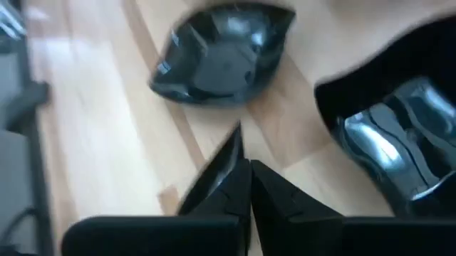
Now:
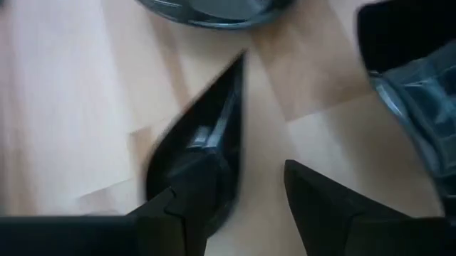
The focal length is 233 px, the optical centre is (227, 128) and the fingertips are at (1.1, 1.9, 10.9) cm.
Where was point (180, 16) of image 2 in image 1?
[189, 100]
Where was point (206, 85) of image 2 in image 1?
[216, 150]
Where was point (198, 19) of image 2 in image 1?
[202, 98]
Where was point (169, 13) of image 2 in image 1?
[181, 99]
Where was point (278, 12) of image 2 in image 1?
[262, 84]
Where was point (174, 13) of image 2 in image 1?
[184, 99]
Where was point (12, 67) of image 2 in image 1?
[58, 142]
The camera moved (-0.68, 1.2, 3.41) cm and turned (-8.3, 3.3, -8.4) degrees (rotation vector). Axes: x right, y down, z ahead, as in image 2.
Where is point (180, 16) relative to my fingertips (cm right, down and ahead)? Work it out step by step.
Match in image 1: (189, 100)
Lens distortion: small
With the camera's turn undone = (189, 100) rotated by (8.3, -3.3, 8.4) degrees = (181, 58)
Parallax in y = 58 − 16 = 42 px
Pixels from centre = 58 − 128 = -70 px
Depth = (focal length × move down − pixels from centre × move ahead) ÷ parallax = (233 × 1.2 − (-70) × 3.41) ÷ 42 = (279.6 − (-238.7)) ÷ 42 = 518.3 ÷ 42 = 12.3 cm
Right of the camera = (x − centre x) × depth ÷ focal length = (180 − 227) × 12.3 ÷ 233 = -2.5 cm
Down from the camera = (y − centre y) × depth ÷ focal length = (16 − 128) × 12.3 ÷ 233 = -5.9 cm
Offset = (right, down, depth) − fingertips = (-2.5, -5.9, 12.3) − (1.1, 1.9, 10.9) = (-3.6, -7.8, 1.4) cm
Is that point where the fingertips would close? no
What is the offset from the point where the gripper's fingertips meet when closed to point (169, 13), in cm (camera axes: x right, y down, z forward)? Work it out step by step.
Match in image 1: (181, 99)
Lens distortion: small
With the camera's turn undone = (181, 99) rotated by (8.3, -3.3, 8.4) degrees = (173, 56)
Parallax in y = 56 − 13 = 43 px
Pixels from centre = 56 − 128 = -72 px
Depth = (focal length × move down − pixels from centre × move ahead) ÷ parallax = (233 × 1.2 − (-72) × 3.41) ÷ 43 = (279.6 − (-245.52)) ÷ 43 = 525.12 ÷ 43 = 12.2 cm
Right of the camera = (x − centre x) × depth ÷ focal length = (169 − 227) × 12.2 ÷ 233 = -3.0 cm
Down from the camera = (y − centre y) × depth ÷ focal length = (13 − 128) × 12.2 ÷ 233 = -6.0 cm
Offset = (right, down, depth) − fingertips = (-3.0, -6.0, 12.2) − (1.1, 1.9, 10.9) = (-4.1, -7.9, 1.3) cm
Is that point where the fingertips would close? no
